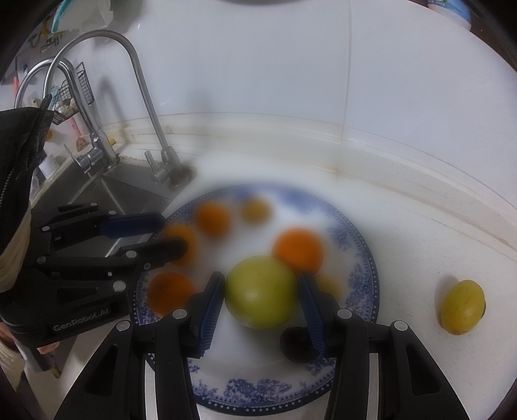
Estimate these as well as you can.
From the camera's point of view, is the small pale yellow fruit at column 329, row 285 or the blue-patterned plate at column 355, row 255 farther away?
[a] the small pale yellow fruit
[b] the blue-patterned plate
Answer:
b
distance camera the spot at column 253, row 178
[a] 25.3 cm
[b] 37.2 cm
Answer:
a
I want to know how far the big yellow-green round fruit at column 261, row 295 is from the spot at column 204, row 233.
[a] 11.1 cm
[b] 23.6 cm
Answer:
a
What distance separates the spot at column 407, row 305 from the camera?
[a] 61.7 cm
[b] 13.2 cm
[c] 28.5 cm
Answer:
b
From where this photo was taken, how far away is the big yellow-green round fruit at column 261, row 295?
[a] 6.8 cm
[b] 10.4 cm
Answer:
b
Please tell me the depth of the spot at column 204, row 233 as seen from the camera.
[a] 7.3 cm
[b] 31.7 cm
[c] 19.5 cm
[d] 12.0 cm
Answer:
c
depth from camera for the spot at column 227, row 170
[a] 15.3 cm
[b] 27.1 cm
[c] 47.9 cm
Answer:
b
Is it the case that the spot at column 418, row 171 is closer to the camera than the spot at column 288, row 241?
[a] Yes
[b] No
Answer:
b
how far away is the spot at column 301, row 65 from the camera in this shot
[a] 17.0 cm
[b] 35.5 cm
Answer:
a
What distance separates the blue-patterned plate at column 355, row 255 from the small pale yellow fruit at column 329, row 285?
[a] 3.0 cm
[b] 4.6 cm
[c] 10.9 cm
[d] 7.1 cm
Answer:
b
